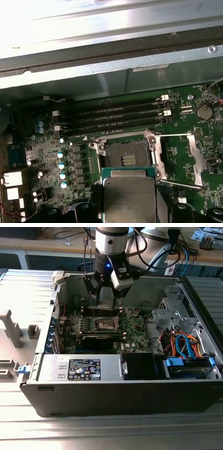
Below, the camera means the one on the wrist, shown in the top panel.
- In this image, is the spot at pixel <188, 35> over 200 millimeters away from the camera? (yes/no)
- No
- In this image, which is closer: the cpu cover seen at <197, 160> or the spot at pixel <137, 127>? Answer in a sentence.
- For the cpu cover seen at <197, 160> versus the spot at pixel <137, 127>, closer to the camera is the cpu cover seen at <197, 160>.
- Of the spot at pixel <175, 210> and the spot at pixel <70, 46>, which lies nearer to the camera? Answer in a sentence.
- Between the spot at pixel <175, 210> and the spot at pixel <70, 46>, the one that comes first in depth is the spot at pixel <175, 210>.
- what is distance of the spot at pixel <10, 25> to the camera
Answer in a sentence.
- The spot at pixel <10, 25> appears at a camera distance of 296 millimeters.
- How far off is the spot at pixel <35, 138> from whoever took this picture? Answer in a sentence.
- Seen from the camera, the spot at pixel <35, 138> lies at a depth of 263 millimeters.
